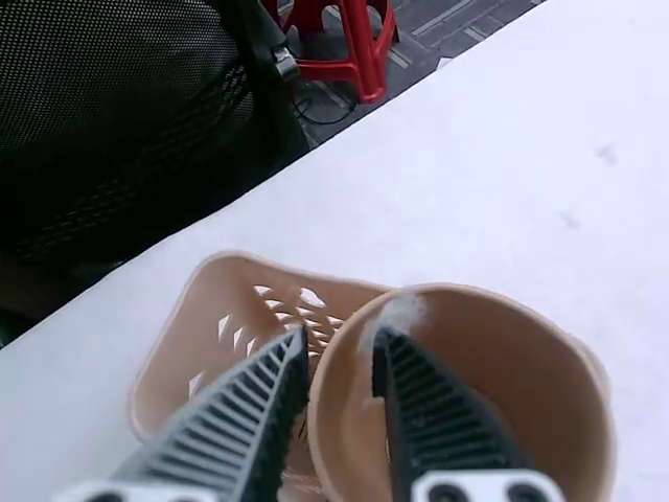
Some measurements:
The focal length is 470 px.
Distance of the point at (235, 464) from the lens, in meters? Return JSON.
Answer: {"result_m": 0.085}
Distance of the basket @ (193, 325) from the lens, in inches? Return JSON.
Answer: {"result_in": 7.6}
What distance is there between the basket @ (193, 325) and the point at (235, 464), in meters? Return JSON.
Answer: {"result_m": 0.115}
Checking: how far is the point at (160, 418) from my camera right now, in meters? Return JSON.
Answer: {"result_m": 0.177}
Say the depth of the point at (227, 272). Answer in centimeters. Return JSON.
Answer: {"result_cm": 19.7}
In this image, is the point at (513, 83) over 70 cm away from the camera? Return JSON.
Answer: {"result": false}
